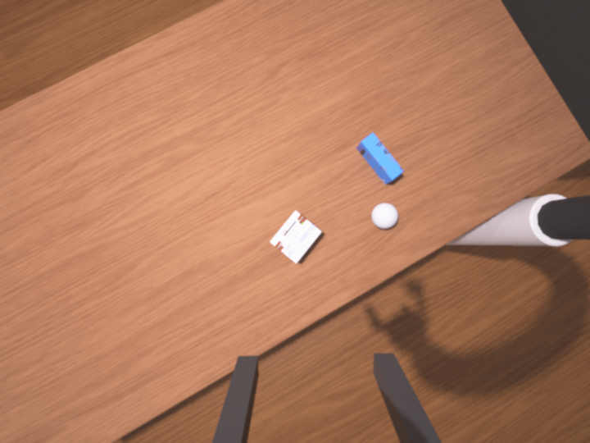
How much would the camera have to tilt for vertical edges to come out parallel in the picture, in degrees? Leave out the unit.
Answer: 85
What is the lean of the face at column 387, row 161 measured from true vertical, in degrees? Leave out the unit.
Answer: 90
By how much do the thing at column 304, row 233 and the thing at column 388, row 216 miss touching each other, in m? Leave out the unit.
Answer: 0.090
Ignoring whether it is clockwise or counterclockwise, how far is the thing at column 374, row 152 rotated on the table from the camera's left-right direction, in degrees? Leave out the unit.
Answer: 52
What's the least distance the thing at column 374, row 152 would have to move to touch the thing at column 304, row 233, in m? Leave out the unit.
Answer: 0.145
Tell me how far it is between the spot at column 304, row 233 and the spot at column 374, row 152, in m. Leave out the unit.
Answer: 0.178
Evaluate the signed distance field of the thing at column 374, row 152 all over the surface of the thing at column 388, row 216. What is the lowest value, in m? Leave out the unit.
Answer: 0.037
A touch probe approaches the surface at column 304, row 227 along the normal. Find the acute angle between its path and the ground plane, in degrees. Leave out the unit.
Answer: 90
